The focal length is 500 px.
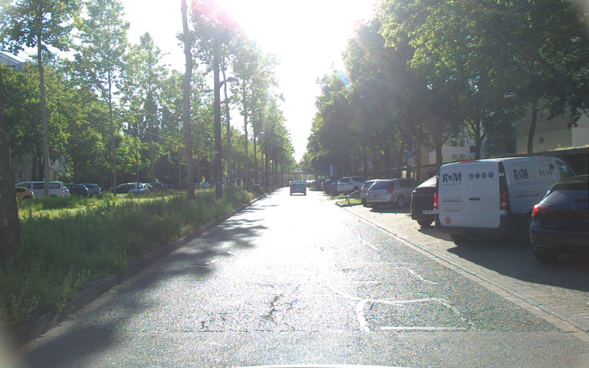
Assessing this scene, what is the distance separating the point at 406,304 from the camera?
638 centimetres

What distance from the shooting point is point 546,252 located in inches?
336

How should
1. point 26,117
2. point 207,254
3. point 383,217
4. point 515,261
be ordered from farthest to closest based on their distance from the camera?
point 26,117, point 383,217, point 207,254, point 515,261

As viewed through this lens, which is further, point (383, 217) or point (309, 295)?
point (383, 217)

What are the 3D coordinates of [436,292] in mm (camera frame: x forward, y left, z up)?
(6845, -1890, -1468)

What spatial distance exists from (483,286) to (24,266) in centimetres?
627

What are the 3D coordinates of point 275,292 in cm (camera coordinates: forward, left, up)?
(680, 33, -146)

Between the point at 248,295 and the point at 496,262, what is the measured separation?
480 centimetres

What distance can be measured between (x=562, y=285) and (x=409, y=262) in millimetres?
2884

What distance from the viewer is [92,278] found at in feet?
21.4

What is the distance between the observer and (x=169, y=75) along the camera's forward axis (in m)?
53.5

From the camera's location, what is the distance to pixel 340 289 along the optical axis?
7181 millimetres

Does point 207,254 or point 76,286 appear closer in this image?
point 76,286

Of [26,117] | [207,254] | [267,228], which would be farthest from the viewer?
[26,117]

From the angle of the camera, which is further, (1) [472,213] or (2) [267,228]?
(2) [267,228]

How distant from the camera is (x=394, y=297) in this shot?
665 cm

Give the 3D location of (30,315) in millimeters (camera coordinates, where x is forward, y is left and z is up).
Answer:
(4796, 2599, -1242)

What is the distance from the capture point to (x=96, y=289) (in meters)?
6.39

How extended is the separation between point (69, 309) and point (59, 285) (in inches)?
11.0

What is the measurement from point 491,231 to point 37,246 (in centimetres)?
850

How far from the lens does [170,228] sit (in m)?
11.9

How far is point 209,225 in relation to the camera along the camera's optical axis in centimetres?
1525

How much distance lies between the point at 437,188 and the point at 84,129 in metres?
63.8
